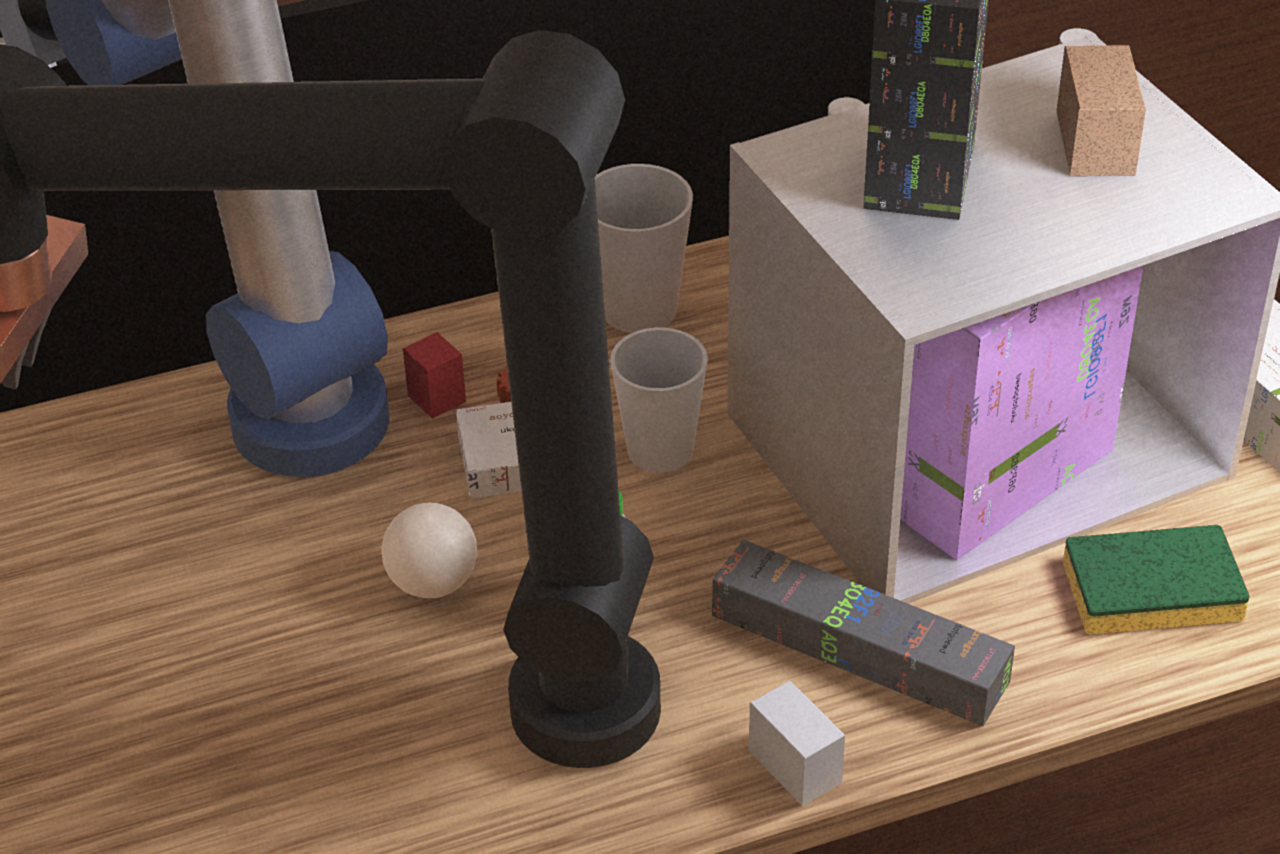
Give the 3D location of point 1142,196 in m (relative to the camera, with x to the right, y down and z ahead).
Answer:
(0.336, -0.154, 1.552)

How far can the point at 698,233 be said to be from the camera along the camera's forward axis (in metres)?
2.317

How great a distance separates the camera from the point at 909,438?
161.7 cm

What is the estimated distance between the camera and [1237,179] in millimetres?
1564

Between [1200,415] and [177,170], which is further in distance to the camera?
[1200,415]

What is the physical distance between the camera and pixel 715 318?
1.856 metres

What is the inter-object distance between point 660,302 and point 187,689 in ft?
1.615

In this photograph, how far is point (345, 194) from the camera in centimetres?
213.5

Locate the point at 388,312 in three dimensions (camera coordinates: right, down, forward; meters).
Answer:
(-0.243, -0.111, 2.242)

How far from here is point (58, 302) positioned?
82.66 inches

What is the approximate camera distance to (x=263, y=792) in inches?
59.44

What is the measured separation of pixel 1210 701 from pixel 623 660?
0.400 m

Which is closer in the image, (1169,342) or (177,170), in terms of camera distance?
(177,170)

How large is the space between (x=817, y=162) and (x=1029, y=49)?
216.4 cm

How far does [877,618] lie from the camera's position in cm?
156.2

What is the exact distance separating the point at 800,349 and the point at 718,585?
0.172m

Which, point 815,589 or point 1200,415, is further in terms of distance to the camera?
point 1200,415
